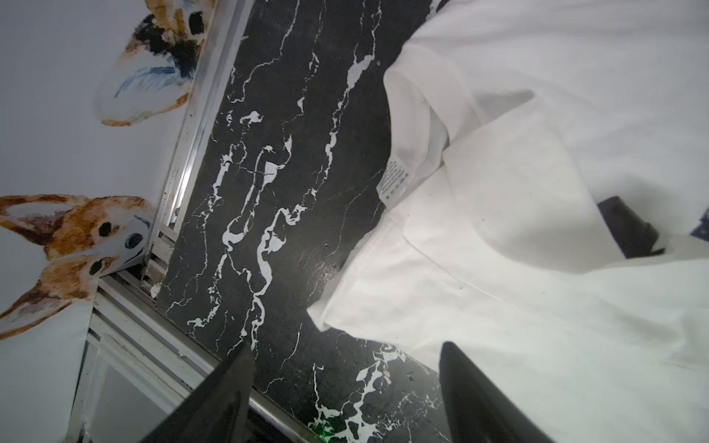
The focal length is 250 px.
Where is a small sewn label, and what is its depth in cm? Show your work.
Position in the image: (390, 188)
Edge pixels: (384, 202), (402, 162)
Size in the image = √((402 − 384)² + (202 − 162)²) = 44 px
Real size ≈ 3.2 cm
Depth = focal length × real size ÷ size in the image = 250 × 3.2 ÷ 44 = 18.2 cm
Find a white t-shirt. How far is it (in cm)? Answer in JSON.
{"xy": [559, 93], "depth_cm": 16.4}
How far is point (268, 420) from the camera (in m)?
0.259
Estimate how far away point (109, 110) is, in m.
0.240
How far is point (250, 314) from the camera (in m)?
0.251
